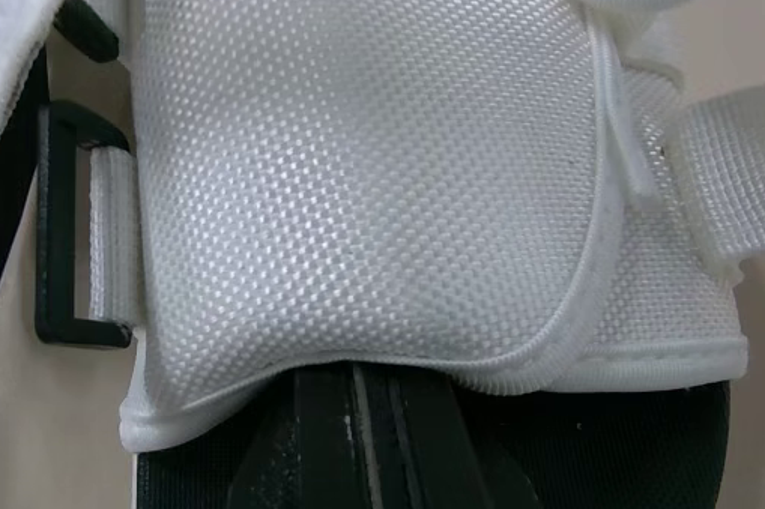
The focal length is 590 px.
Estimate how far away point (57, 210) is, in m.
0.085
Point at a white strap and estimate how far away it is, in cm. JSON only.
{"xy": [116, 224], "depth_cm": 8.6}
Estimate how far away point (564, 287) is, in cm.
7.3
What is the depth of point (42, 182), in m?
0.086
